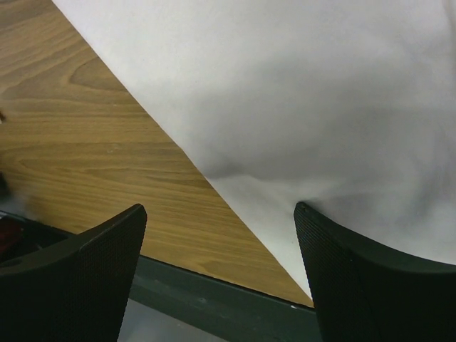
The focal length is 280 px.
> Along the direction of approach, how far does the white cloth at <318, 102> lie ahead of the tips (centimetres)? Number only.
1.0
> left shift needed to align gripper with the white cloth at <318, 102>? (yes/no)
No.
